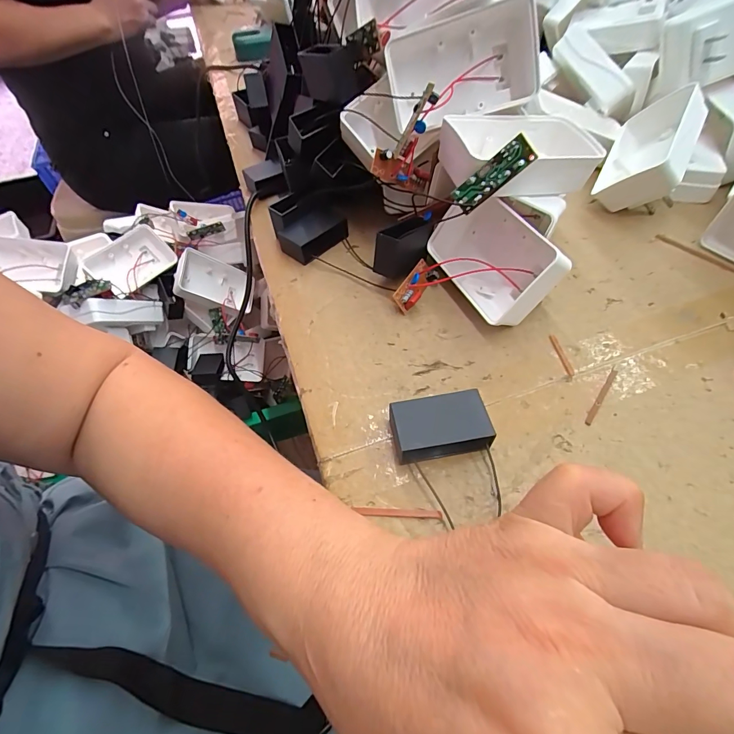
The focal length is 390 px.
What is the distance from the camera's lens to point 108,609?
260 millimetres

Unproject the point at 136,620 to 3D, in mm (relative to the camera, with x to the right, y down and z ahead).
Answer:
(-156, 172, 264)

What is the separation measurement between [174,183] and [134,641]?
79.8cm

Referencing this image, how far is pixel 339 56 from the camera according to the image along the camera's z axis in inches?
10.71

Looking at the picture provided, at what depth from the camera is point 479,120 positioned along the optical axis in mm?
253

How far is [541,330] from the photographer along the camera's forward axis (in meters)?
0.252

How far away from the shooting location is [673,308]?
25.7 centimetres

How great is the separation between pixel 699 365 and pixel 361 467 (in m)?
0.209

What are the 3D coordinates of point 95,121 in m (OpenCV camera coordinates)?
(-0.529, -0.478, 0.757)

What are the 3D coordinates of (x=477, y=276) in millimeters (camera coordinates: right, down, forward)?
(77, -63, 269)

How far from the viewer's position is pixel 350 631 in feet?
0.380

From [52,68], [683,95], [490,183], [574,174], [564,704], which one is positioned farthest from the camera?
[52,68]

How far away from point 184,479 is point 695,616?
0.179 m

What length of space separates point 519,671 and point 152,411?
0.185 metres

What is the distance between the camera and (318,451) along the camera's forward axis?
0.212m

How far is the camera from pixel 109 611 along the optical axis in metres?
0.259

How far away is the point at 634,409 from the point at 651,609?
5.89 inches

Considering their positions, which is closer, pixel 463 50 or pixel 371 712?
pixel 371 712

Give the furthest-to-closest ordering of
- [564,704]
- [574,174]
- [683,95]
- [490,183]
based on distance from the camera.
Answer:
[683,95], [574,174], [490,183], [564,704]

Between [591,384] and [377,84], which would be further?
[377,84]

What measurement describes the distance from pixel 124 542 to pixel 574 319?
14.39 inches

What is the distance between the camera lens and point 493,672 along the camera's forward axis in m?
0.090

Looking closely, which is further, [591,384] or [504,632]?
[591,384]
